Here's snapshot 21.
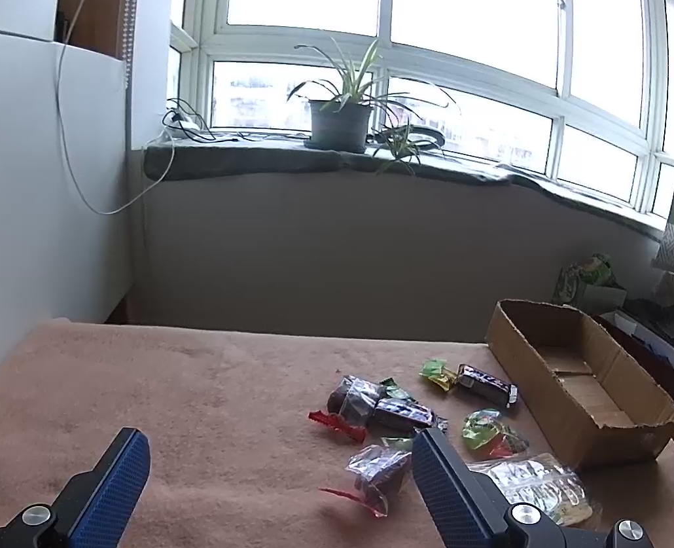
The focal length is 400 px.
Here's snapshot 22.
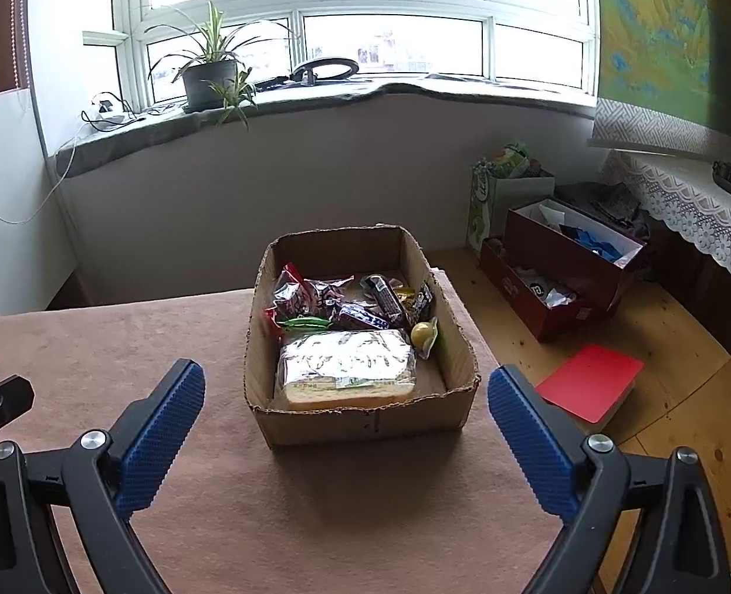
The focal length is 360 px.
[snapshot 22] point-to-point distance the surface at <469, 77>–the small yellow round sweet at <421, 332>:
150 cm.
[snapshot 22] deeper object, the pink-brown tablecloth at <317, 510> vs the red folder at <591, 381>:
The red folder.
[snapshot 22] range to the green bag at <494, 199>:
82 cm.
